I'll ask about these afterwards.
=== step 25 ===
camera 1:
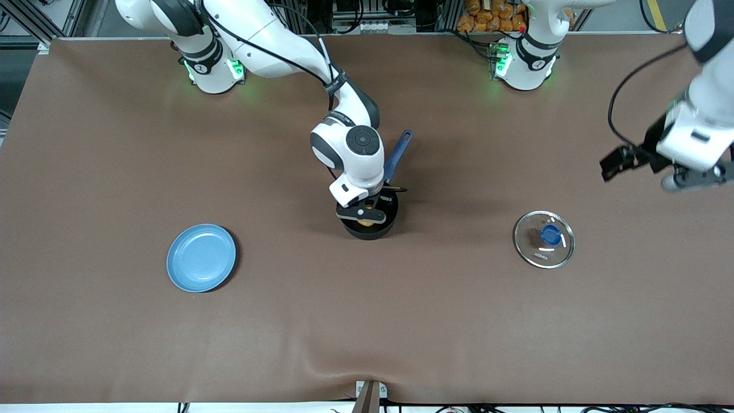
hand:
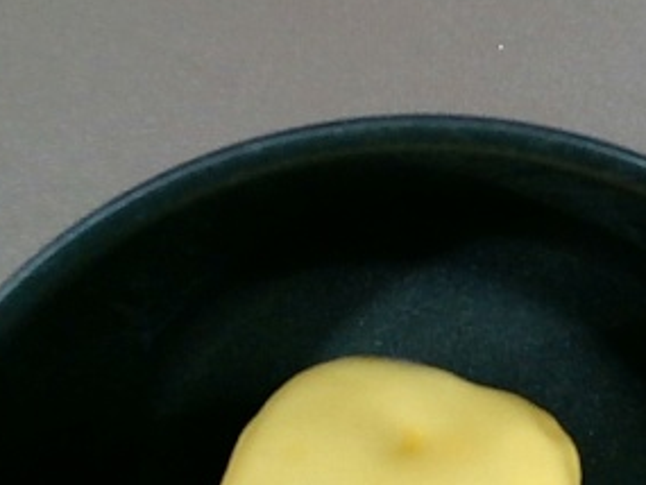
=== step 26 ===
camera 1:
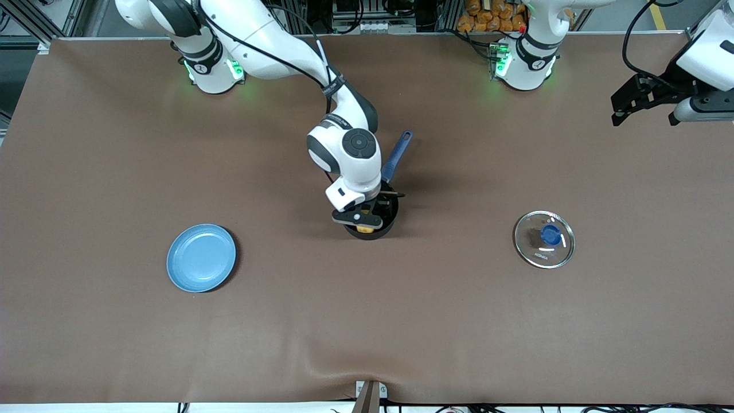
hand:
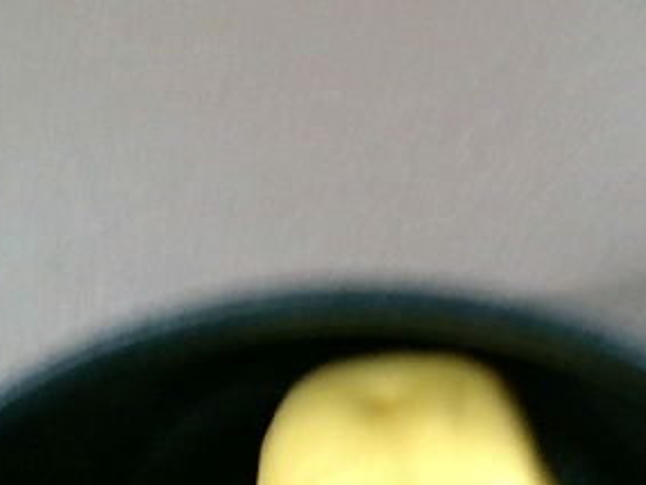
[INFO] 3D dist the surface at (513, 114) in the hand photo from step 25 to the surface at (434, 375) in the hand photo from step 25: 9.5 cm
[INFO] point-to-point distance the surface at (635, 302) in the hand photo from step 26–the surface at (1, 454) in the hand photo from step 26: 12.7 cm
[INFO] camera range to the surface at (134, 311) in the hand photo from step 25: 15.8 cm
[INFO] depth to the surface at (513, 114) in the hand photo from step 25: 20.3 cm
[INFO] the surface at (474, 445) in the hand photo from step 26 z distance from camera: 13.9 cm
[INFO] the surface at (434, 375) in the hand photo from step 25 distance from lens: 12.8 cm
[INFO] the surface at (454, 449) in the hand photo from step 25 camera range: 11.5 cm
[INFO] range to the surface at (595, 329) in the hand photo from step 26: 18.8 cm
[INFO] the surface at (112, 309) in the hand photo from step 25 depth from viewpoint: 15.0 cm
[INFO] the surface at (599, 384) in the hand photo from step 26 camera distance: 17.2 cm
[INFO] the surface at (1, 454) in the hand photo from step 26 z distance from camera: 14.8 cm
